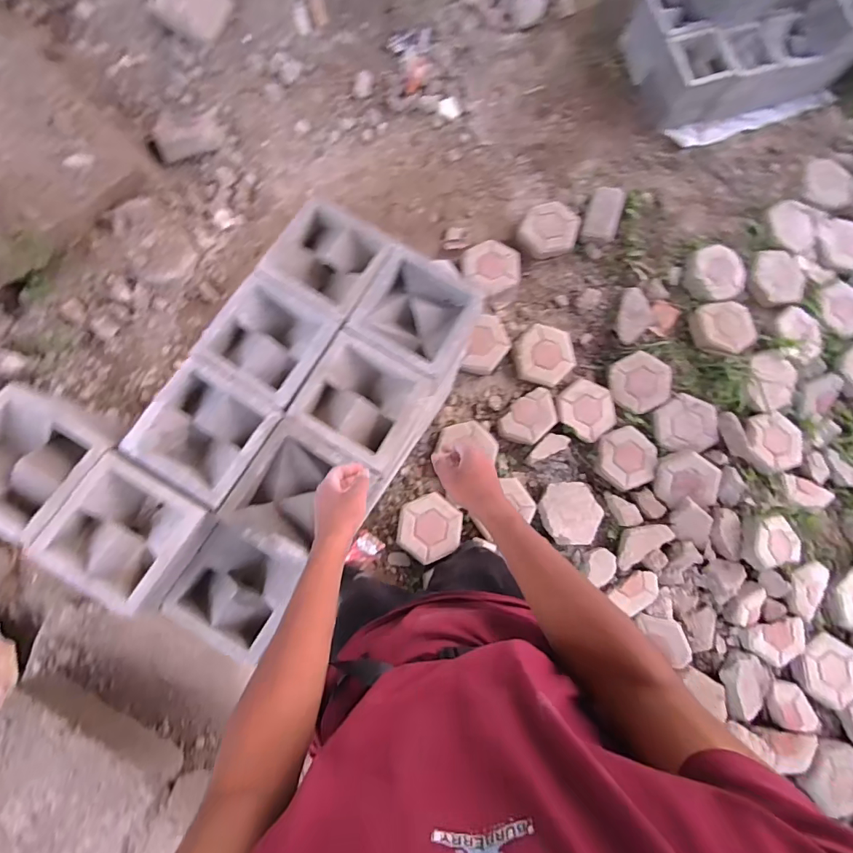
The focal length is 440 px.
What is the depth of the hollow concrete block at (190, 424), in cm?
79.6
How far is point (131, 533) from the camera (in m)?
0.71
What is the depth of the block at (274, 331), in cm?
85.4
